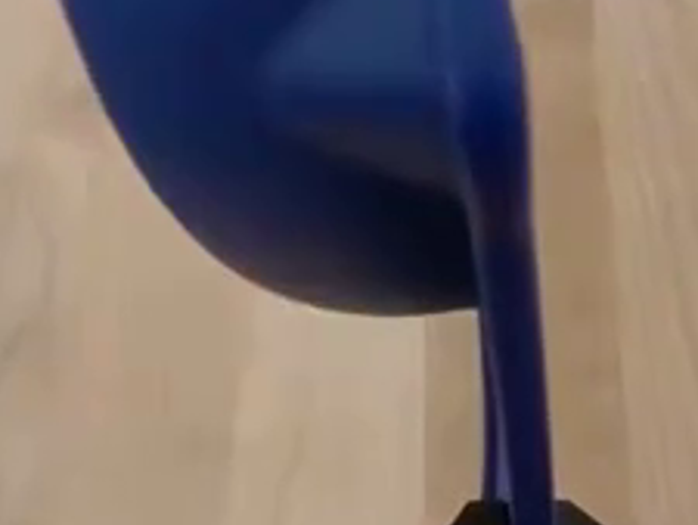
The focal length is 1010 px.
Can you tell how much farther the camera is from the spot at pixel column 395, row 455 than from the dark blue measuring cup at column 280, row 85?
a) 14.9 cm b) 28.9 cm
a)
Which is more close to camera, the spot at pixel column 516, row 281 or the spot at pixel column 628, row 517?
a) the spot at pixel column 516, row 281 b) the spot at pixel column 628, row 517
a)
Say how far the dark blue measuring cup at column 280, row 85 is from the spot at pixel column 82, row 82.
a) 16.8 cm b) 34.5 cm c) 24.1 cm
c)
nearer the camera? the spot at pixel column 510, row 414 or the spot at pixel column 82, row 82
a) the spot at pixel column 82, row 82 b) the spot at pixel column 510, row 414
b)
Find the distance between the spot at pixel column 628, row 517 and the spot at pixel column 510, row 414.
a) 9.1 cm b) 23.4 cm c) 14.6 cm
c)
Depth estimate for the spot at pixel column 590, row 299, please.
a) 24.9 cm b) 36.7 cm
a)
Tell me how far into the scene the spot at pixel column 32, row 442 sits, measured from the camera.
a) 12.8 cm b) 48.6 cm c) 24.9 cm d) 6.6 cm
c)
